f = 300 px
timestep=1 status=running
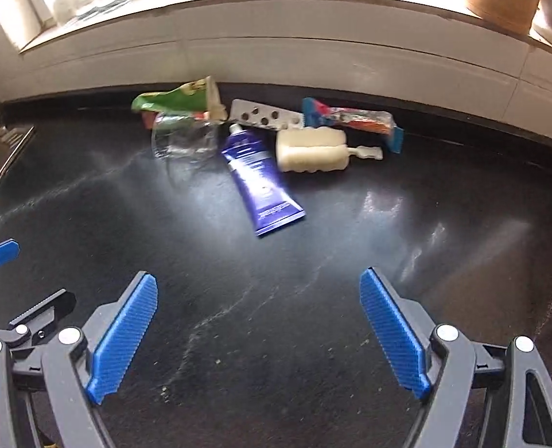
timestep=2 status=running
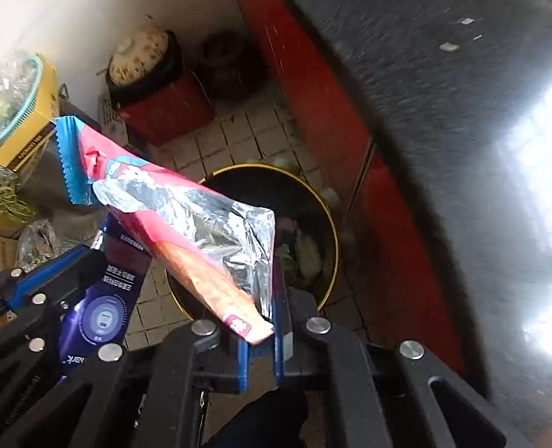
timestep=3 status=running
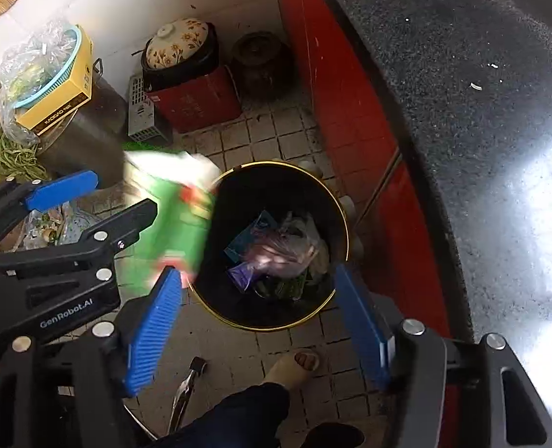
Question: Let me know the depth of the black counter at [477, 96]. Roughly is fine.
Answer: Roughly 143 mm.

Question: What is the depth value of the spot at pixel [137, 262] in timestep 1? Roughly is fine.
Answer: Roughly 309 mm.

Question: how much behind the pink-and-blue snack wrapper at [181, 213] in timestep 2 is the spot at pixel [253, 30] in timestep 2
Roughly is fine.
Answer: Roughly 641 mm.

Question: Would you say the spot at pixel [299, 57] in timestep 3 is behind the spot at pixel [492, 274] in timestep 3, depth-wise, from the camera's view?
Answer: Yep.

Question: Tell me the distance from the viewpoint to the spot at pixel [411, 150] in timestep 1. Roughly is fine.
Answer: Roughly 345 mm.

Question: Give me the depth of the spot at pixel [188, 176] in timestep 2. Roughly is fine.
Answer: Roughly 983 mm.

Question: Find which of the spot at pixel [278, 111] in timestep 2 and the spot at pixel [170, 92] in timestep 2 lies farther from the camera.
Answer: The spot at pixel [278, 111] in timestep 2.

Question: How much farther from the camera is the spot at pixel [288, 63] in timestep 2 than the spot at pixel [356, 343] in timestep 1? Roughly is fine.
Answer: 225 mm.

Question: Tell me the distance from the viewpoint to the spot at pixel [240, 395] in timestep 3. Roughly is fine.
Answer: Roughly 593 mm.

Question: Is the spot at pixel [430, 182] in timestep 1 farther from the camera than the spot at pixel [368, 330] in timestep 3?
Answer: Yep.

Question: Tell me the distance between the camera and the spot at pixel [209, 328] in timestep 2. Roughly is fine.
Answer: Roughly 78 mm.

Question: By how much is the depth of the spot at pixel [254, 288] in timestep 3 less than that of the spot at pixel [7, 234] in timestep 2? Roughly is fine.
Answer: 211 mm.

